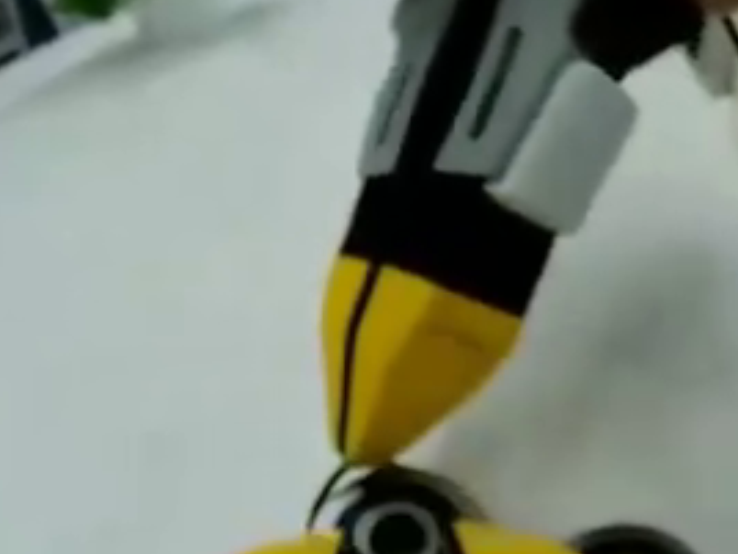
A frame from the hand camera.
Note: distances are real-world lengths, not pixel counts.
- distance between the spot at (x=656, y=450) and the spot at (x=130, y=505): 0.160 meters
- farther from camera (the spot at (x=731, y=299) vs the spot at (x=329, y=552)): The spot at (x=731, y=299)
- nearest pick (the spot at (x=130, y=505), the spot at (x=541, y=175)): The spot at (x=541, y=175)
